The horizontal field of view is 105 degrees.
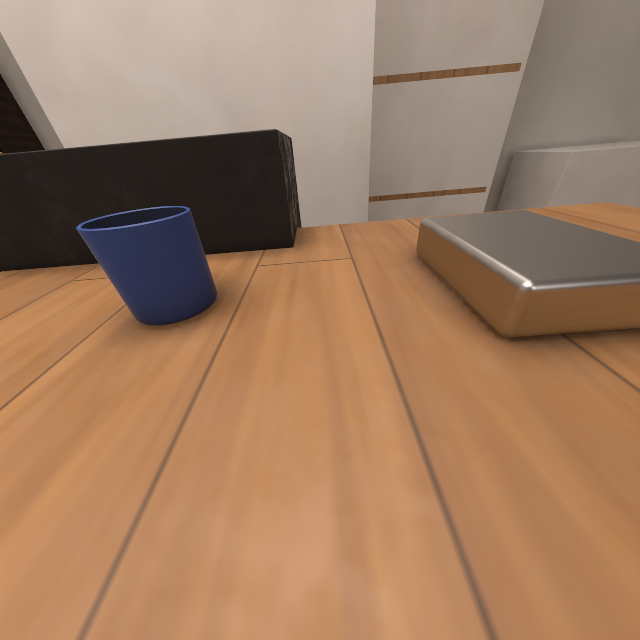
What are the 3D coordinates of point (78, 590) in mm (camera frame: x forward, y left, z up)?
(95, 94, -105)

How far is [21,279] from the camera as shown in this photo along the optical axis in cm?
38.5

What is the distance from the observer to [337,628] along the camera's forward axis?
0.083 meters

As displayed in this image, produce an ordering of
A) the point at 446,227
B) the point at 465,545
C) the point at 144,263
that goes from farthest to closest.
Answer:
the point at 446,227 → the point at 144,263 → the point at 465,545

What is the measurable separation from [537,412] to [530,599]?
0.290ft

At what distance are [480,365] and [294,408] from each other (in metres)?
0.133

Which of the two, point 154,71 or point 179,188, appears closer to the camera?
point 179,188

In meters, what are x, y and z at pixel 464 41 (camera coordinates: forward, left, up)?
(0.983, -0.582, 1.122)

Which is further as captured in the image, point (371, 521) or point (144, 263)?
point (144, 263)

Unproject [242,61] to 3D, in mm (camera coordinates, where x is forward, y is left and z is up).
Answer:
(727, 231, 770)

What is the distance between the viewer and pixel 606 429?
0.428ft

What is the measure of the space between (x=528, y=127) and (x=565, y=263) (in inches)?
73.35

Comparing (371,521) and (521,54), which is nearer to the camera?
(371,521)

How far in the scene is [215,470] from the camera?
128 millimetres

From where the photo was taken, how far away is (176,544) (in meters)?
0.104

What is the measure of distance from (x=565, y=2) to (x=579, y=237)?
1860mm

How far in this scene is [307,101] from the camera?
782 mm

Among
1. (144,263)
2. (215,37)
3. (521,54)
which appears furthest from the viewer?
(521,54)

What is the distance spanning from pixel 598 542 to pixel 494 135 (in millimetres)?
1609

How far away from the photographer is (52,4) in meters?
0.656

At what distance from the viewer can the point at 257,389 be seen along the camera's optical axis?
170mm

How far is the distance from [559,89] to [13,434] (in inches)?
88.41

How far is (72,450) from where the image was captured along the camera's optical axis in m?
0.143
